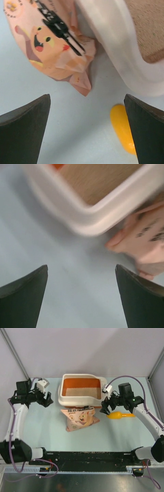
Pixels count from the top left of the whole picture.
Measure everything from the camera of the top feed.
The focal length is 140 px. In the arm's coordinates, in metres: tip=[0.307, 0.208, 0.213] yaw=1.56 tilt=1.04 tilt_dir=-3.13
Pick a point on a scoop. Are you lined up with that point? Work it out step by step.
Scoop: pixel (123, 129)
Going straight down, the gripper lands at: (91, 99)
Error right in the picture ≈ 0.073 m
Error up in the picture ≈ -0.067 m
Picture right, in the arm's axes = (cos(yaw), sin(yaw)) = (cos(1.56), sin(1.56)) = (0.011, 1.000)
Picture up, in the arm's axes = (-sin(yaw), cos(yaw)) = (-1.000, 0.011)
Move = error right × picture right + error up × picture up = 0.073 × (0.011, 1.000) + (-0.067) × (-1.000, 0.011) = (0.068, 0.072) m
Goal = tip + move = (0.307, 0.208) + (0.068, 0.072) = (0.375, 0.280) m
Distance to move = √(0.068² + 0.072²) = 0.099 m
Lined up (within 0.02 m)? 0.099 ≥ 0.02, so no
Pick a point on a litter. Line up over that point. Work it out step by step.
Litter: pixel (155, 26)
Going straight down, the gripper lands at: (91, 99)
Error right in the picture ≈ 0.165 m
Error up in the picture ≈ 0.183 m
Picture right, in the arm's axes = (cos(yaw), sin(yaw)) = (cos(1.56), sin(1.56)) = (0.011, 1.000)
Picture up, in the arm's axes = (-sin(yaw), cos(yaw)) = (-1.000, 0.011)
Move = error right × picture right + error up × picture up = 0.165 × (0.011, 1.000) + 0.183 × (-1.000, 0.011) = (-0.181, 0.167) m
Goal = tip + move = (0.307, 0.208) + (-0.181, 0.167) = (0.126, 0.375) m
Distance to move = √((-0.181)² + 0.167²) = 0.246 m
Already lined up (within 0.02 m)? 0.246 ≥ 0.02, so no
